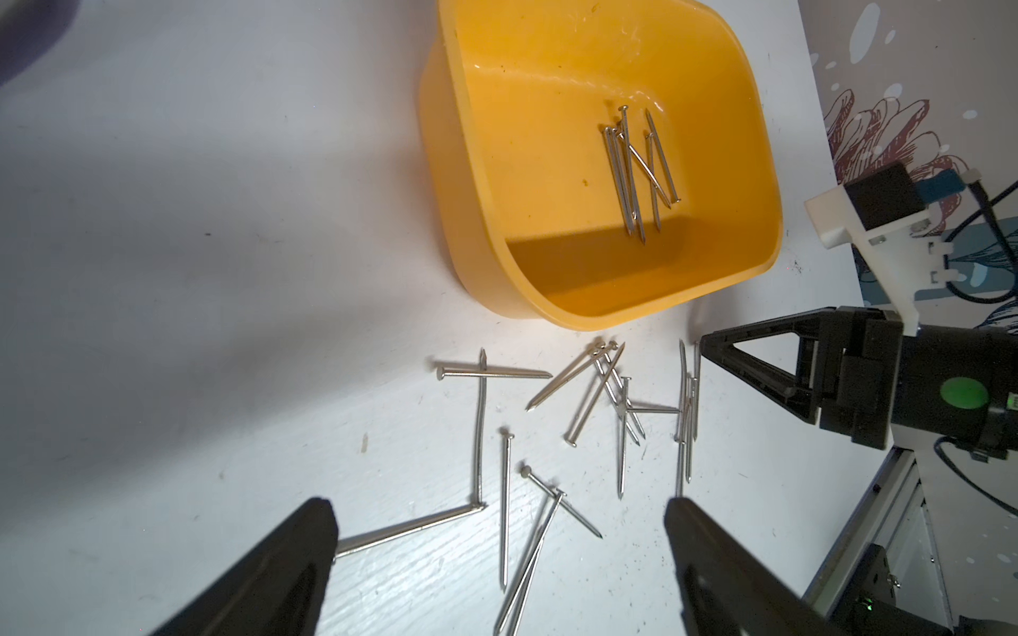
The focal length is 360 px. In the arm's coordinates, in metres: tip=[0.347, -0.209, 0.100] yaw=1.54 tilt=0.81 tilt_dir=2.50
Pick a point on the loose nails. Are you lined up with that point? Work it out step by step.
Loose nails: pixel (581, 423)
Spot straight below the gripper: (407, 452)
Offset right in the image: about 0.105 m
Offset up in the image: about 0.006 m
Image right, in the arm's axes = (cos(yaw), sin(yaw)) = (cos(1.54), sin(1.54)) = (0.031, 1.000)
Image up, in the arm's axes = (-sin(yaw), cos(yaw)) = (-1.000, 0.031)
Move = offset right * image right + offset up * image up = 0.105 * (0.031, 1.000) + 0.006 * (-1.000, 0.031) = (-0.003, 0.105) m
Goal = tip + move = (0.347, -0.209) + (-0.003, 0.105) = (0.344, -0.104) m
Length of the move = sqrt((-0.003)^2 + 0.105^2) = 0.105 m
Lined up (within 0.02 m)? 0.105 >= 0.02, so no
